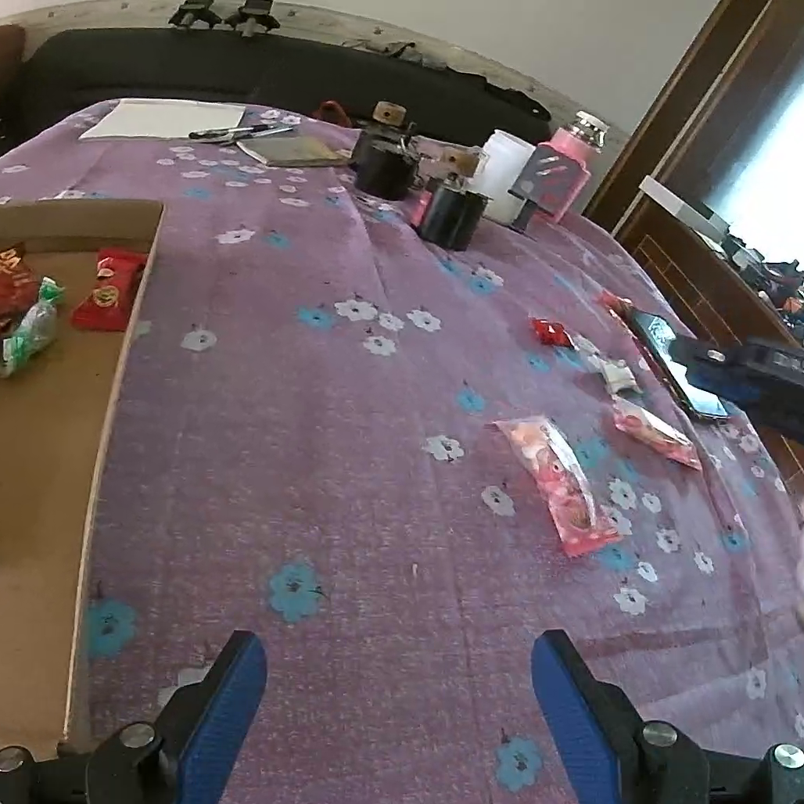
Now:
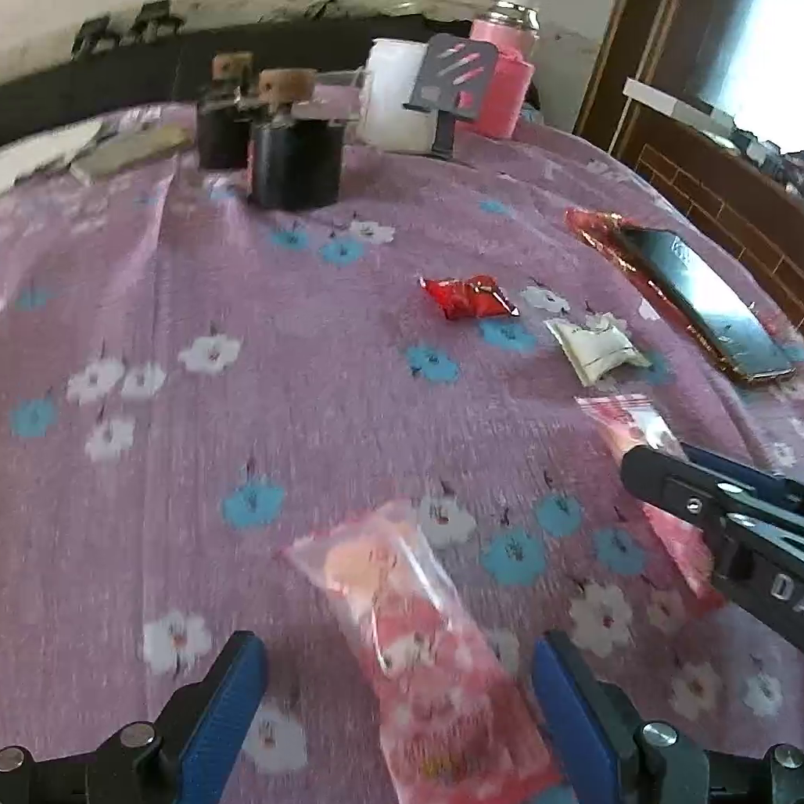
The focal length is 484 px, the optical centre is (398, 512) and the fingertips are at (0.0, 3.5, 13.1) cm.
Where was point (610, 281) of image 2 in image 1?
[623, 342]
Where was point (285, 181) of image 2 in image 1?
[442, 226]
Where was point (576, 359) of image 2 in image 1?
[606, 378]
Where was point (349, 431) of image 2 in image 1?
[506, 382]
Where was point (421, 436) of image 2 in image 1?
[538, 394]
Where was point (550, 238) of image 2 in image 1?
[592, 309]
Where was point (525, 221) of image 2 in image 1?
[577, 294]
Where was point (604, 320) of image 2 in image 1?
[620, 362]
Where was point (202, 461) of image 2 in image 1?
[438, 373]
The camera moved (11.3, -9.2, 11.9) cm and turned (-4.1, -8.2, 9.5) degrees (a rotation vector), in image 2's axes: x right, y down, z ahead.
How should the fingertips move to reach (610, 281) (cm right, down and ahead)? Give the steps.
Match in image 1: (623, 342)
Lens distortion: too large to triangulate
Depth by eye ~ 23.9 cm
Right of the camera ~ 12.3 cm
Down from the camera ~ -13.4 cm
Offset = (right, down, depth) - fingertips = (12.3, -13.4, 23.9) - (0.0, 3.5, 13.1) = (12.3, -16.9, 10.8) cm
Between the fingers? no
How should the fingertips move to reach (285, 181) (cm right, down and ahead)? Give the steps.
Match in image 1: (442, 226)
Lens distortion: too large to triangulate
Depth by eye ~ 22.4 cm
Right of the camera ~ -6.5 cm
Down from the camera ~ -19.0 cm
Offset = (right, down, depth) - fingertips = (-6.5, -19.0, 22.4) - (0.0, 3.5, 13.1) = (-6.5, -22.5, 9.3) cm
Between the fingers? no
